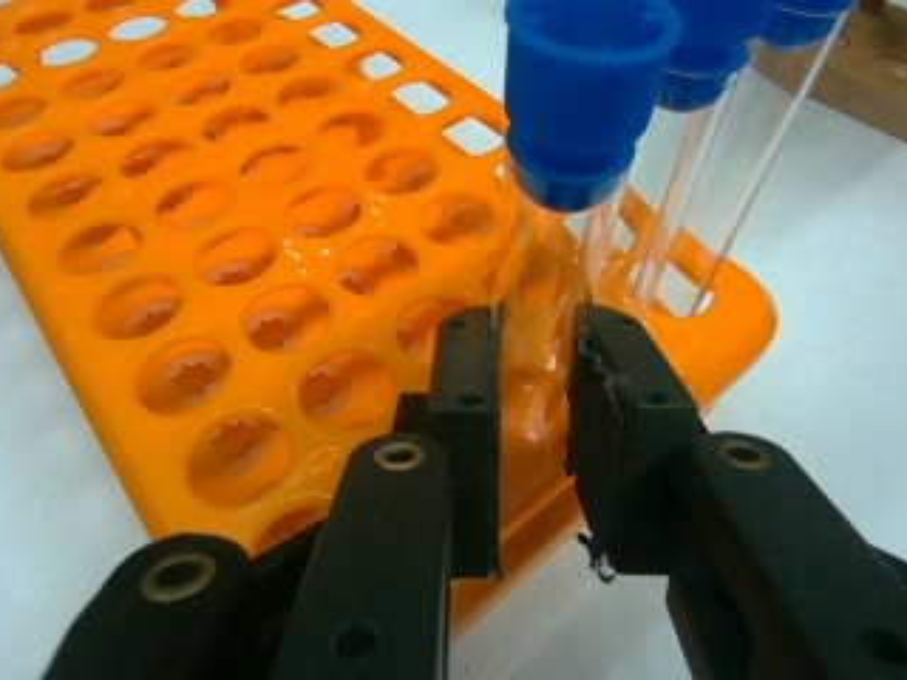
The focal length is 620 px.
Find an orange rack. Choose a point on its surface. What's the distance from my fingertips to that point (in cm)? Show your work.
Where the fingertips would meet: pixel (528, 381), depth ≈ 11.4 cm
Orange rack: pixel (228, 160), depth ≈ 15.7 cm
Ahead = object depth - fingertip depth = 15.7 - 11.4 = 4.3 cm
Right of the fingertips ≈ -7.3 cm
Down from the fingertips ≈ -5.4 cm
Distance = √(ahead² + right² + down²) = √(4.3² + (-7.3)² + (-5.4)²) = 10.0 cm
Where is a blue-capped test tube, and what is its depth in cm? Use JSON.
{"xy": [590, 46], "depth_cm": 5.1}
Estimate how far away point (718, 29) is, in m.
0.063
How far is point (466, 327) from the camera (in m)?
0.096
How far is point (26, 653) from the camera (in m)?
0.134
